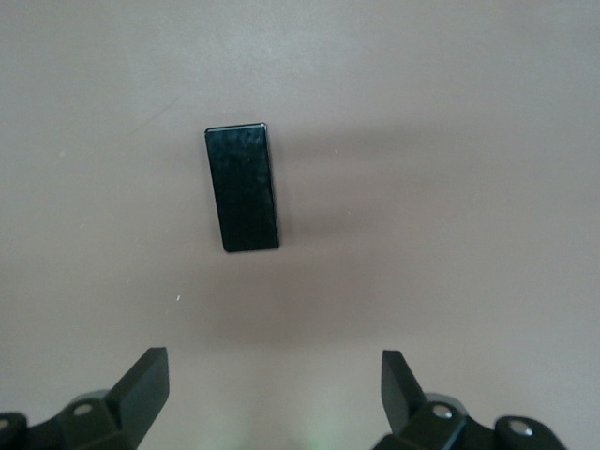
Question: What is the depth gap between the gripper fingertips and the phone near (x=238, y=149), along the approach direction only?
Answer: 27.6 centimeters

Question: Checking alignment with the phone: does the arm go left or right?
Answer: Left

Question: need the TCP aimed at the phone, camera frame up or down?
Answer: Up

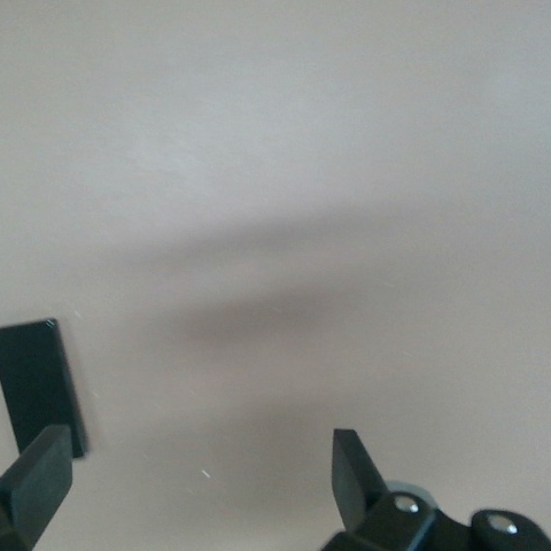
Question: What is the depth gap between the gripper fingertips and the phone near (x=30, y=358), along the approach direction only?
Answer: 29.7 centimeters

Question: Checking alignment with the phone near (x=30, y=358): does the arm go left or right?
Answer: Left

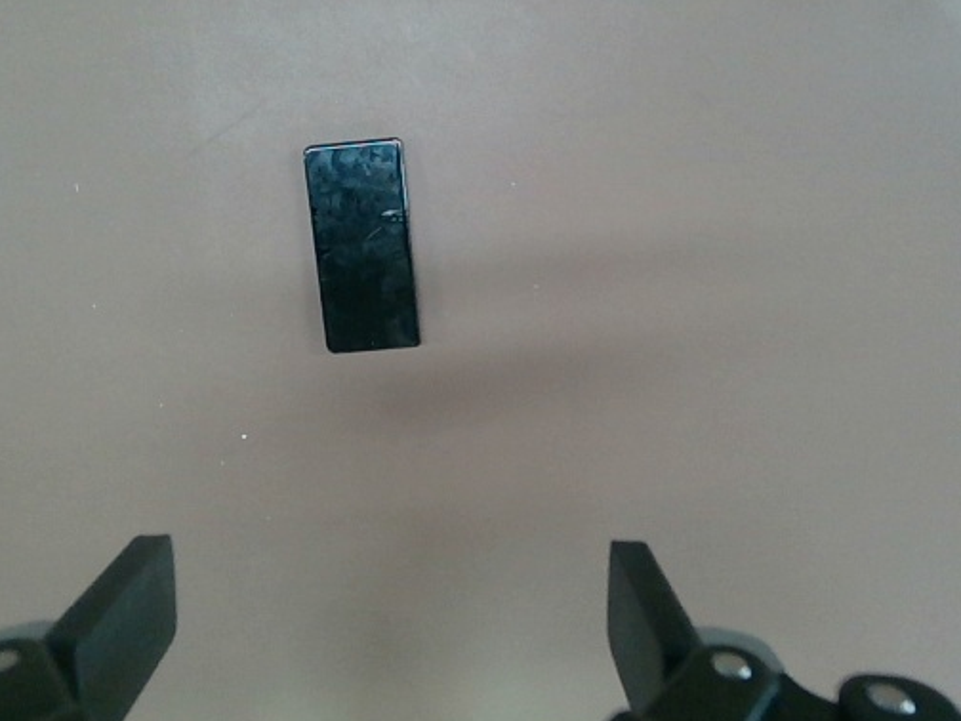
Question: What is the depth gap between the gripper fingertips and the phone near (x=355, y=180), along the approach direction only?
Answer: 39.4 centimeters

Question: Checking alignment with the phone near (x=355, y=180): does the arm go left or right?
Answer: Left

